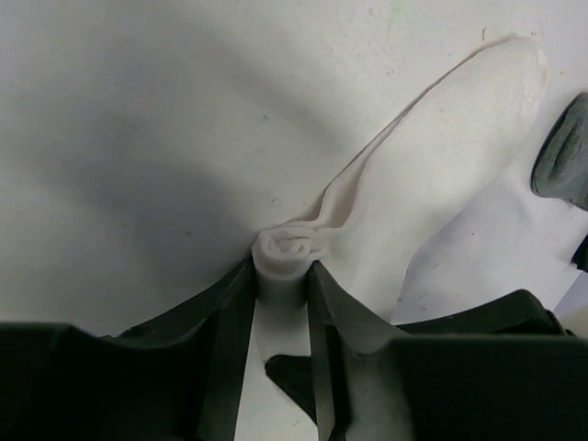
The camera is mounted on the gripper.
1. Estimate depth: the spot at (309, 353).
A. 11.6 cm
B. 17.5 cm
B
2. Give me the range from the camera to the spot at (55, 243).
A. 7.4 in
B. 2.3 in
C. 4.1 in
C
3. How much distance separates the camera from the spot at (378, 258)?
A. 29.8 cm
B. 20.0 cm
B
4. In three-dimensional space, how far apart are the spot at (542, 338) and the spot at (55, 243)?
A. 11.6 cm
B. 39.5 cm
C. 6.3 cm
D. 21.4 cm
A
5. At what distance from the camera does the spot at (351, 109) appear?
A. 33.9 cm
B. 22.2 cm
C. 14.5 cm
C
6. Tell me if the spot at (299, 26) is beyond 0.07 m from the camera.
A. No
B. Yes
B
